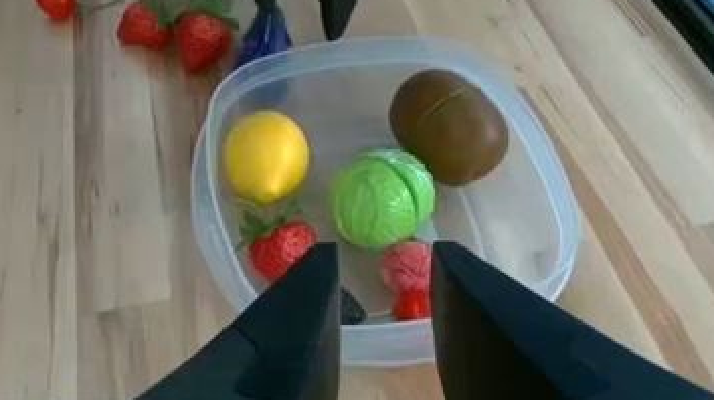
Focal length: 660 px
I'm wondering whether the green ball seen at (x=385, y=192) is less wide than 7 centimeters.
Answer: yes
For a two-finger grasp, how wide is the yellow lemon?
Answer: Probably around 4.1 centimeters.
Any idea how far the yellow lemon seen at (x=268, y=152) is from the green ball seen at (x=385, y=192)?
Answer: Close to 5.8 centimeters.
